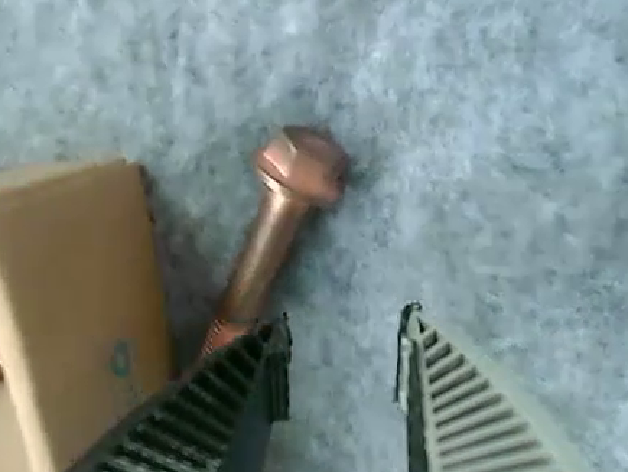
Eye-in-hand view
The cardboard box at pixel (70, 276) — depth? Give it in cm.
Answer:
Looking through the camera, the cardboard box at pixel (70, 276) is about 12.4 cm away.
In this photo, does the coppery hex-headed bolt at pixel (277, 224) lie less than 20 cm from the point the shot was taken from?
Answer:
Yes
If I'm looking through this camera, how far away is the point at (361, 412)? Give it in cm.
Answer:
The distance between the lens and the point at (361, 412) is 15.7 cm.
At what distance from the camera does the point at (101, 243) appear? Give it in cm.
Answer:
Looking through the camera, the point at (101, 243) is about 13.5 cm away.
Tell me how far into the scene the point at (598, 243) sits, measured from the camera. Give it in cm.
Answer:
The point at (598, 243) appears at a camera distance of 13.1 cm.
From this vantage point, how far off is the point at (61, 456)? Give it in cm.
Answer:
Along the camera's viewing axis, the point at (61, 456) is 11.9 cm out.
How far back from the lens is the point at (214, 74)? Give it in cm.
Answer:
The z-distance from the camera to the point at (214, 74) is 14.1 cm.
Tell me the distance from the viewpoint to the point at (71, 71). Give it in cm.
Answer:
From the lens, the point at (71, 71) is about 15.0 cm away.
